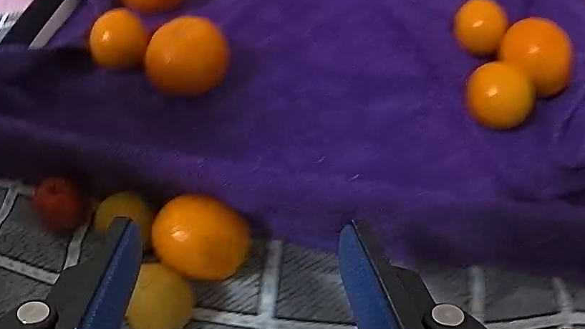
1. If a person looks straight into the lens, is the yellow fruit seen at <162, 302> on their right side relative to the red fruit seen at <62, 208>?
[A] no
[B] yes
A
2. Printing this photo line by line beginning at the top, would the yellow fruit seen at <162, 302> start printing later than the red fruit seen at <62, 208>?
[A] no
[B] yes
B
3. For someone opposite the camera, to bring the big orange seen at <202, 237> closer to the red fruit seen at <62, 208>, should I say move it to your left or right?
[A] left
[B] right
B
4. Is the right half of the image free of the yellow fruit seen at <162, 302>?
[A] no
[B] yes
B
